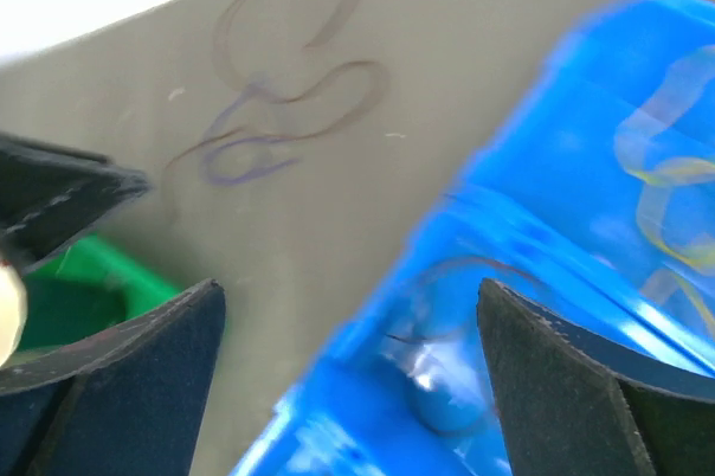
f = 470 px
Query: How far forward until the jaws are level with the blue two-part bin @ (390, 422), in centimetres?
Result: 1.6
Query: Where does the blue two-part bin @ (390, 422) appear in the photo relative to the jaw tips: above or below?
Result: below
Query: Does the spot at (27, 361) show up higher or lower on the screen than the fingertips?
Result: lower
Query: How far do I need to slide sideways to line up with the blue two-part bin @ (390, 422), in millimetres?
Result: right 22
